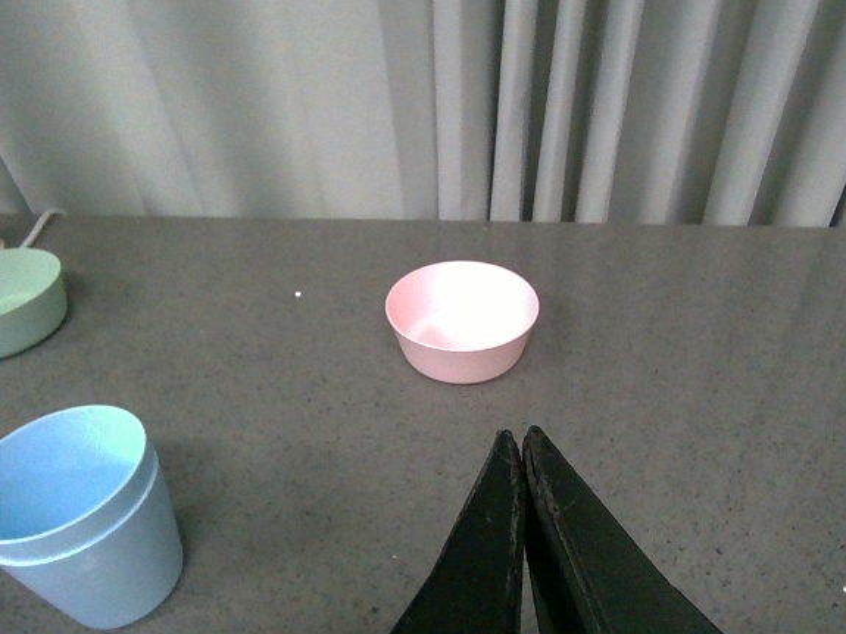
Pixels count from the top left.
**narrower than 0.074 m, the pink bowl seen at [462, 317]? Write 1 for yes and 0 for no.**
0

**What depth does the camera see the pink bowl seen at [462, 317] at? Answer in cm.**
Close to 51.4 cm.

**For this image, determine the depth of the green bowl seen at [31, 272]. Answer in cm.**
The camera is 54.1 cm from the green bowl seen at [31, 272].

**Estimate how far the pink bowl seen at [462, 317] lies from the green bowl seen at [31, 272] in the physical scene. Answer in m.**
Straight line: 0.405 m.

